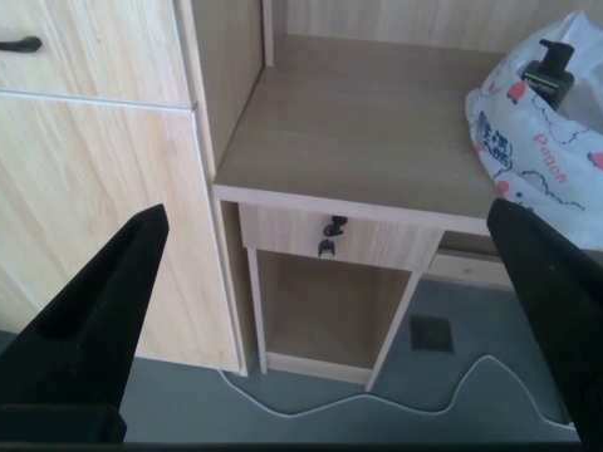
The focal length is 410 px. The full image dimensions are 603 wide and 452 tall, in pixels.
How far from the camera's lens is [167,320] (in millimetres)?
807

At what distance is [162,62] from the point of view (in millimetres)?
414

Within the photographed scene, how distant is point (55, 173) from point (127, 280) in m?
0.54

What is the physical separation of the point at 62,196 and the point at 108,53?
256 mm

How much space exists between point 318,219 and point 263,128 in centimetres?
16.4

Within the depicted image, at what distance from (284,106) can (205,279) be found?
0.31 metres

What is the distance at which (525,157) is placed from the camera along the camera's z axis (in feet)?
1.65

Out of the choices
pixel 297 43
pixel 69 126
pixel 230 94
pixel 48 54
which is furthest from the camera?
pixel 297 43

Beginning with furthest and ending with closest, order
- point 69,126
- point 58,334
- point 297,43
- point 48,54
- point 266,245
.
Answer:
point 297,43
point 266,245
point 69,126
point 48,54
point 58,334

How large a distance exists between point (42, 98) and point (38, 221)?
0.24 meters

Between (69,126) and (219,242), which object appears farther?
(219,242)

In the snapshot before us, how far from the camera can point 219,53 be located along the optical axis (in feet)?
1.60

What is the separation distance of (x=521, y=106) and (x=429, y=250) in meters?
0.21

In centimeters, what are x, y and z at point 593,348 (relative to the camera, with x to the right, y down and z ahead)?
(6.0, 2.5, 8.6)

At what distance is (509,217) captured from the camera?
4.70 inches

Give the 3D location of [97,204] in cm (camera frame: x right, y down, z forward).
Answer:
(-29.3, -3.0, 58.0)

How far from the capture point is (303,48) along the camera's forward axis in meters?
0.76

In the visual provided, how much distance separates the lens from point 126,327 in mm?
100

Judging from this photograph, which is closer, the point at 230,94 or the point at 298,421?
the point at 230,94

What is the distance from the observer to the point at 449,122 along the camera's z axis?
63.3 centimetres

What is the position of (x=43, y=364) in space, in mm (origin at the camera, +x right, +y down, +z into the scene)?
(-49, 26, 75)

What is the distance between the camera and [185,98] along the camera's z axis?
44.1 cm
